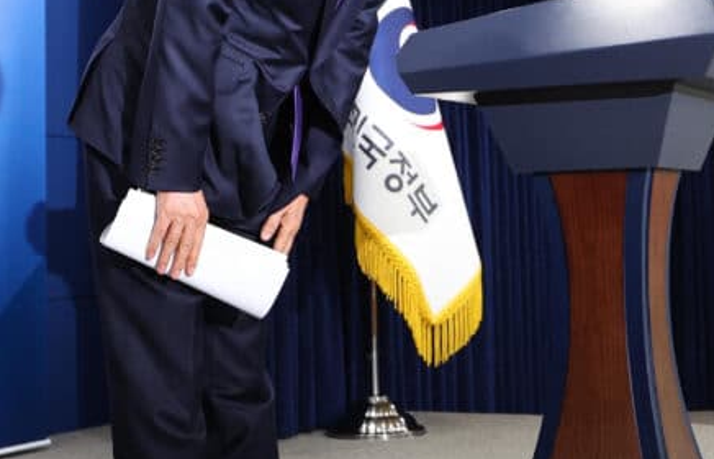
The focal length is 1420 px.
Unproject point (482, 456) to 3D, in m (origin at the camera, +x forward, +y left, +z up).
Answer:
(3.89, -0.34, -0.62)

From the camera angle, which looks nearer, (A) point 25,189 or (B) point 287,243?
(B) point 287,243

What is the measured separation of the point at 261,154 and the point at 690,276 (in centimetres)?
513

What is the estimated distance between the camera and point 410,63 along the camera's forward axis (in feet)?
6.61

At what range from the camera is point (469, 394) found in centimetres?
616

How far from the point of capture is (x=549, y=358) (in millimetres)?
2061

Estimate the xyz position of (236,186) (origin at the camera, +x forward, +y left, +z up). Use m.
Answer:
(1.75, 0.15, 0.05)

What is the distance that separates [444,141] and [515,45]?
8.71ft

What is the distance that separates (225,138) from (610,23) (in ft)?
1.77

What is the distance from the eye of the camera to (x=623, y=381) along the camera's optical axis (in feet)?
6.50

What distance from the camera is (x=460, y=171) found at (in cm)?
622

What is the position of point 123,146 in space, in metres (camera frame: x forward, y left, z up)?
(1.75, 0.28, 0.10)

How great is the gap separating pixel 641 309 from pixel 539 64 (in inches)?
14.7

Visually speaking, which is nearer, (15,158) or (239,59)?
(239,59)

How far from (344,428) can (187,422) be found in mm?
3074

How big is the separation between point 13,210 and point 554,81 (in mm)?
2824

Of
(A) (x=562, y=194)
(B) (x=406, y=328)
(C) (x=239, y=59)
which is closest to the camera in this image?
(C) (x=239, y=59)

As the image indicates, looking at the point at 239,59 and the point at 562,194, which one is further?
the point at 562,194

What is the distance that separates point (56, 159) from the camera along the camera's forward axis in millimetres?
5181

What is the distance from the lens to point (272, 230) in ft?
5.99

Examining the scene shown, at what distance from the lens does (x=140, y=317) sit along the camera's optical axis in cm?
172

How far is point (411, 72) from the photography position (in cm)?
200

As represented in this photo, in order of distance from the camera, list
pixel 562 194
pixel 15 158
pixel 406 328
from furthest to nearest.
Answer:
pixel 406 328, pixel 15 158, pixel 562 194
